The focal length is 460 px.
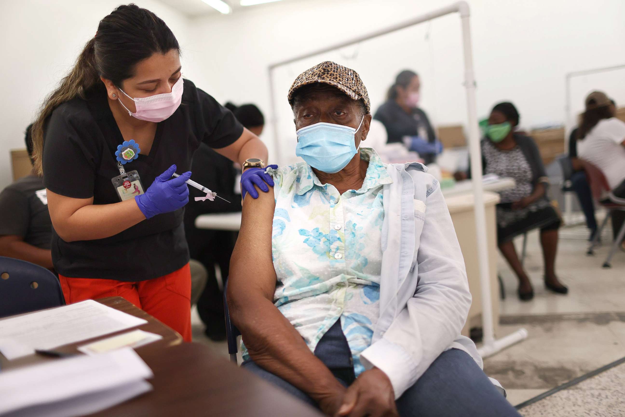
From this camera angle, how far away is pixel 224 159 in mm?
2807

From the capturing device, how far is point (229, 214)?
112 inches

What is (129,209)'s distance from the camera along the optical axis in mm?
1227

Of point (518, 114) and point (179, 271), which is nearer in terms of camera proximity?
point (179, 271)

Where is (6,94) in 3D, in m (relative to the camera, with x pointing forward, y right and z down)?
(3.02, -2.02, -0.75)

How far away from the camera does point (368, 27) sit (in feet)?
19.1

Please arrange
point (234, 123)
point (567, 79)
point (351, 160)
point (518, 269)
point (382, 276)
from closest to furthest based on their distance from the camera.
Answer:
point (382, 276) → point (351, 160) → point (234, 123) → point (518, 269) → point (567, 79)

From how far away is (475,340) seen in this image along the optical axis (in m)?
2.55

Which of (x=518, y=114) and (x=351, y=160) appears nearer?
(x=351, y=160)

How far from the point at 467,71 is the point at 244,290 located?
1.56 meters

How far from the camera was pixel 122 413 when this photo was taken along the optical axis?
562 millimetres

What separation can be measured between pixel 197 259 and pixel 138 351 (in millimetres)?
2299

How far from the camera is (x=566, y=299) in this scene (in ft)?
10.2

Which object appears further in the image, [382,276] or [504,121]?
[504,121]

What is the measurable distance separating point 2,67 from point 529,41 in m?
5.50

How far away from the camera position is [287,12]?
235 inches

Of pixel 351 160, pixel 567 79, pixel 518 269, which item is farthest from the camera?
pixel 567 79

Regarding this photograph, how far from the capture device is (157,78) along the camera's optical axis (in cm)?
125

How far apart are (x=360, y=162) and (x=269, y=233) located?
37 cm

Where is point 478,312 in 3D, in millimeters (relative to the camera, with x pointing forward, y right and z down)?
(2381, 863, 541)

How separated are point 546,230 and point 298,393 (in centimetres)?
294

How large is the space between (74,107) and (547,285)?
10.6 feet

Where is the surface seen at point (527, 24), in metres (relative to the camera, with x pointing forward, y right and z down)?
(5.59, 2.63, -2.25)
